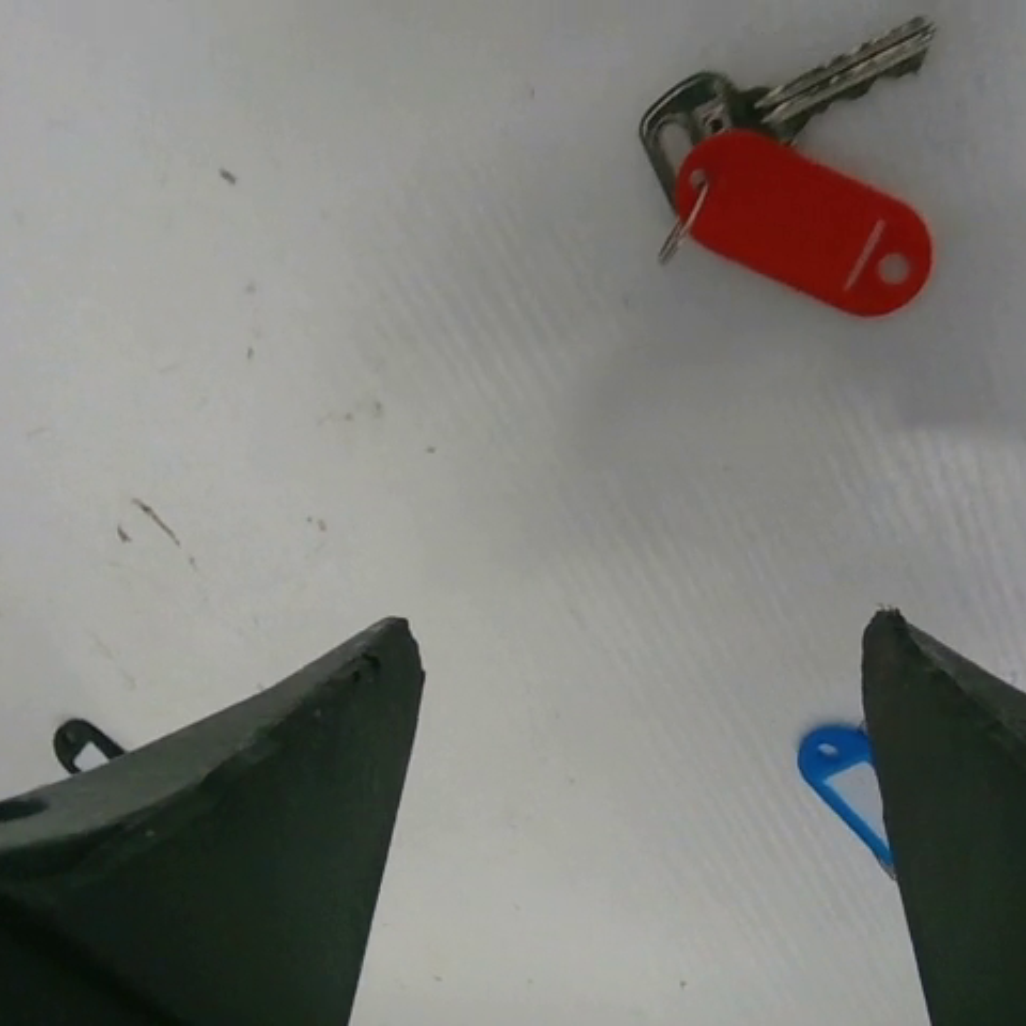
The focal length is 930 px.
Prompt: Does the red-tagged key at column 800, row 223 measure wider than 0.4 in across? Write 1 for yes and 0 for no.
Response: 1

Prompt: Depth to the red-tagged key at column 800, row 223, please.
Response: Approx. 16.6 cm

